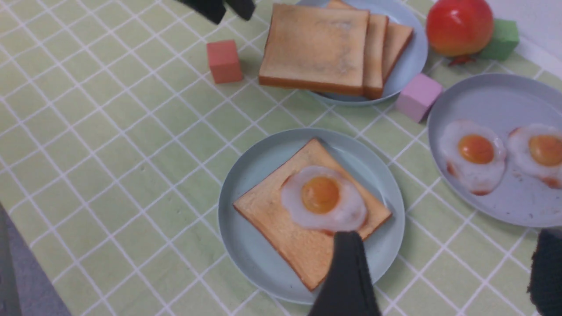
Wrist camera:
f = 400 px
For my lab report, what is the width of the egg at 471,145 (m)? Approximately 0.079 m.
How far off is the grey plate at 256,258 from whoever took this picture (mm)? Approximately 395 mm.
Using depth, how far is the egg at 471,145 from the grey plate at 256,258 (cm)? Approximately 26.1 cm.
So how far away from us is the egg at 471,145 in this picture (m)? Approximately 0.437 m.
